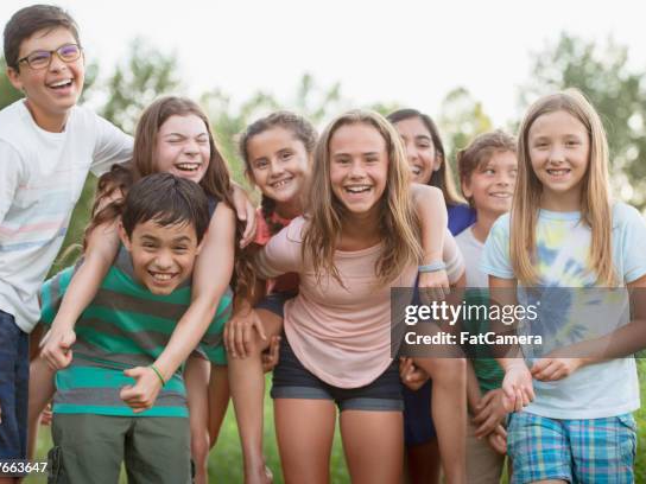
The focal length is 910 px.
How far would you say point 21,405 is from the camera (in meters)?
3.56

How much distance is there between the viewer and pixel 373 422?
375cm

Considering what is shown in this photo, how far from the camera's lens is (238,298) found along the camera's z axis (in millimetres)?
3876

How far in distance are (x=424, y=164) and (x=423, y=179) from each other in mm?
75

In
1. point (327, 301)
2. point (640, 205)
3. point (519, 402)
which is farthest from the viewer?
point (640, 205)

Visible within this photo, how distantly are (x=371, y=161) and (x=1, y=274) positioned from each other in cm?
150

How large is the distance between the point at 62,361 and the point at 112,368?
0.41 m

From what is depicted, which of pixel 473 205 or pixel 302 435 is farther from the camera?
pixel 473 205

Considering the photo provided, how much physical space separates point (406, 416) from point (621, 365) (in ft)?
3.72

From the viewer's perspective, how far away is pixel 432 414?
3.78 meters

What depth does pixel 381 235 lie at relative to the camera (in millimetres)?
3786

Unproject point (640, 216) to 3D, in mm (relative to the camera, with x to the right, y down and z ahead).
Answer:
(1219, -98, 3497)

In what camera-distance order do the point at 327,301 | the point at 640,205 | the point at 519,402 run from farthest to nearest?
1. the point at 640,205
2. the point at 327,301
3. the point at 519,402

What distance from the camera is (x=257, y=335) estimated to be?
12.5 ft

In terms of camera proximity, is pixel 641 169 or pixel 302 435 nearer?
pixel 302 435

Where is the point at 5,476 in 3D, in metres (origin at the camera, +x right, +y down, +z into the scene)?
(-1.17, 0.87, 3.37)

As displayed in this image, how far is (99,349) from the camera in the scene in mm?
3520

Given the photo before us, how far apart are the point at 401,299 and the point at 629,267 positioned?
3.01 feet

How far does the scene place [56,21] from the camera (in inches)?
141

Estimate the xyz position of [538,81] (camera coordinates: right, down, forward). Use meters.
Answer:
(5.46, -4.07, 23.08)

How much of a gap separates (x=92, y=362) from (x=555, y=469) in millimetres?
1767

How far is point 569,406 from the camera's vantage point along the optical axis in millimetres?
3347

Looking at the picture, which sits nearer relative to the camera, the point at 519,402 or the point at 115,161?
the point at 519,402
